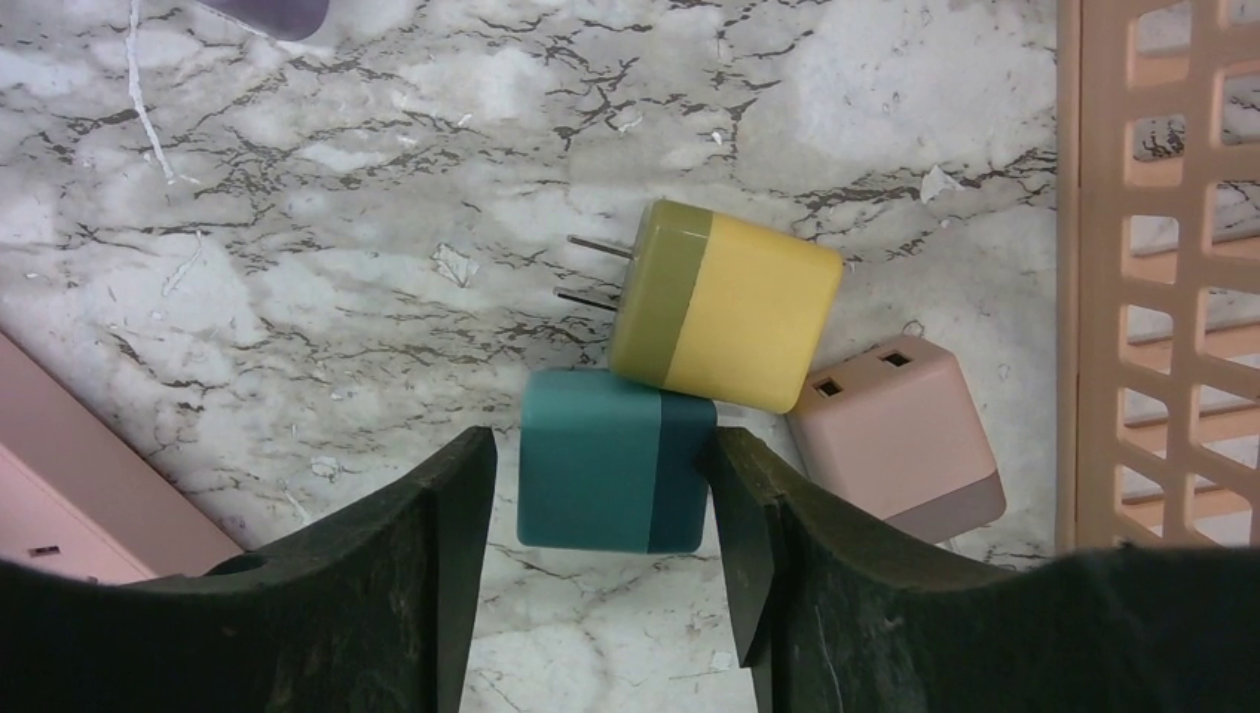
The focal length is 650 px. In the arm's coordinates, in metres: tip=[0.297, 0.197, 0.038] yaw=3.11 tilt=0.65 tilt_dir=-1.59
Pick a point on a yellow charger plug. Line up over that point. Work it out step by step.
Yellow charger plug: at (728, 288)
Spot straight below the gripper: (605, 440)
Gap right in the image ~ 0.027 m
Gap up in the image ~ 0.035 m
Image right, in the arm's axes = (cos(yaw), sin(yaw)) = (cos(3.11), sin(3.11)) = (-1.000, 0.032)
Image up, in the arm's axes = (-sin(yaw), cos(yaw)) = (-0.032, -1.000)
Move = gap right * image right + gap up * image up = 0.027 * (-1.000, 0.032) + 0.035 * (-0.032, -1.000) = (-0.028, -0.034) m
Target = tip + move = (0.297, 0.197) + (-0.028, -0.034) = (0.269, 0.163) m
Distance to move = sqrt((-0.028)**2 + (-0.034)**2) = 0.044 m
Lined up before the move (within 0.02 m)? 0.044 >= 0.02, so no
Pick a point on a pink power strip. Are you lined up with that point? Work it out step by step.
Pink power strip: at (98, 523)
Spot straight below the gripper: (605, 440)
Gap right in the image ~ -0.121 m
Gap up in the image ~ -0.021 m
Image right, in the arm's axes = (cos(yaw), sin(yaw)) = (cos(3.11), sin(3.11)) = (-1.000, 0.032)
Image up, in the arm's axes = (-sin(yaw), cos(yaw)) = (-0.032, -1.000)
Move = gap right * image right + gap up * image up = -0.121 * (-1.000, 0.032) + (-0.021) * (-0.032, -1.000) = (0.122, 0.017) m
Target = tip + move = (0.297, 0.197) + (0.122, 0.017) = (0.419, 0.214) m
Distance to move = sqrt(0.122**2 + 0.017**2) = 0.123 m
Lined up (within 0.02 m)? 0.123 >= 0.02, so no
